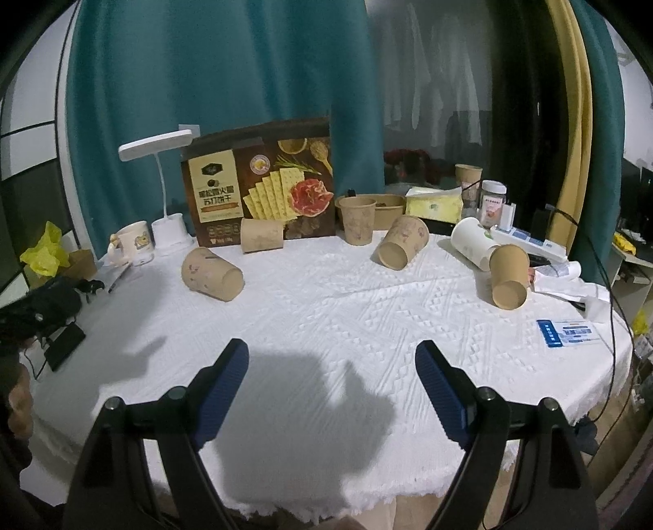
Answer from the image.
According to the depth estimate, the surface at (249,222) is 46.7 cm from the camera.
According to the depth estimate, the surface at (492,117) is 83.6 cm from the camera.
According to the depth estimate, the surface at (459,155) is 109.6 cm from the camera.
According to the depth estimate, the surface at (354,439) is 17.6 cm from the camera.
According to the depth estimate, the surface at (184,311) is 33.8 cm from the camera.
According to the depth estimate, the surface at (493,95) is 76.5 cm from the camera.
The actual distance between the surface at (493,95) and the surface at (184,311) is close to 142.0 cm.
